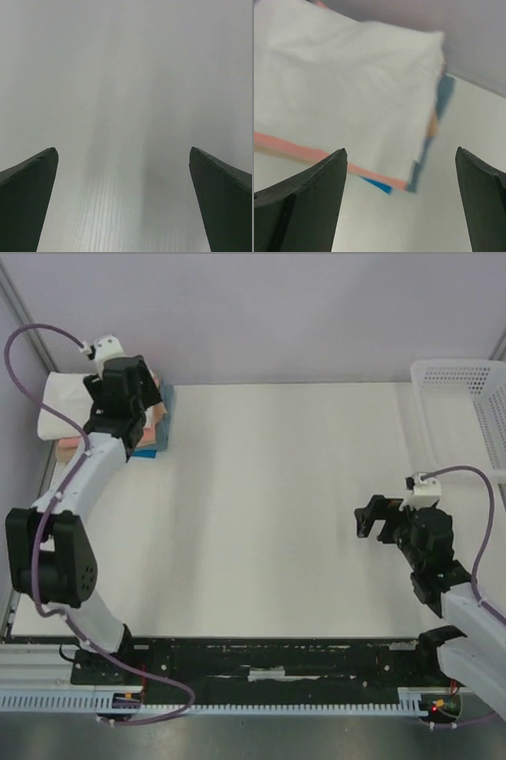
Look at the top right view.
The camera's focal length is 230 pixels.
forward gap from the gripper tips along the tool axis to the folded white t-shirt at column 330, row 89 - 5.6 inches
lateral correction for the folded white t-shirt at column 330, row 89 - left
